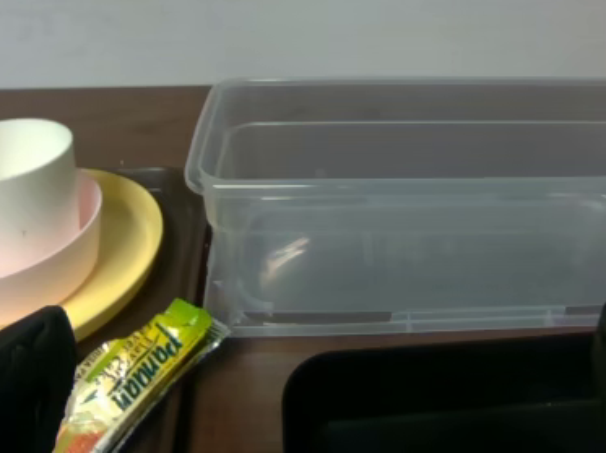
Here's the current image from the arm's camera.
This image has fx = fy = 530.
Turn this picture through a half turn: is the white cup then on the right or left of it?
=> right
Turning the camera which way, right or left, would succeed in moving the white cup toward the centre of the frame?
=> left
